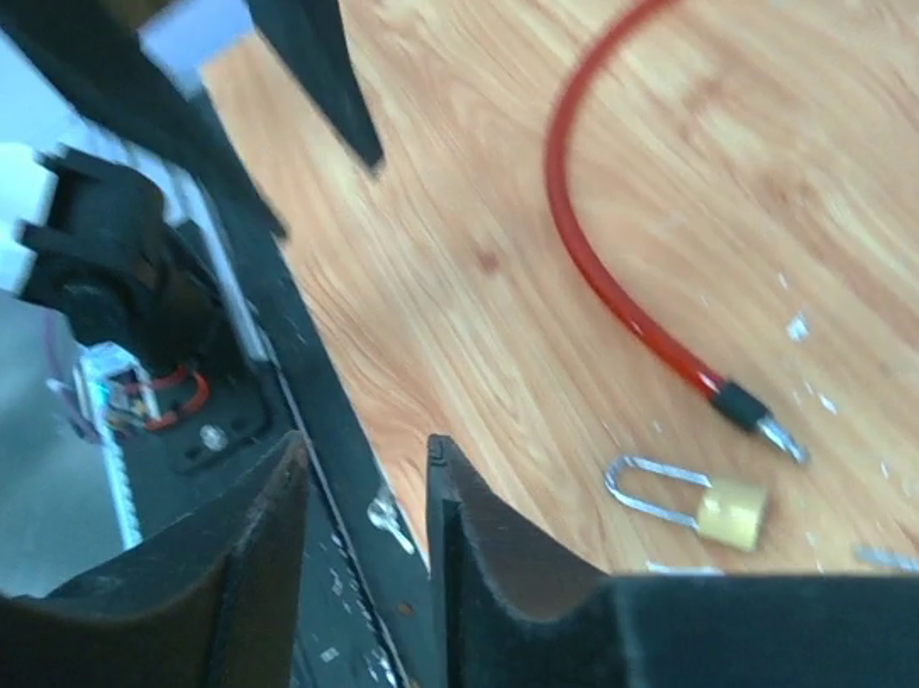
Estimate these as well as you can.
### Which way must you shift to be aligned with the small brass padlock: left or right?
right

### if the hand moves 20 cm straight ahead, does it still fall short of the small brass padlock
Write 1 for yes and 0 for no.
0

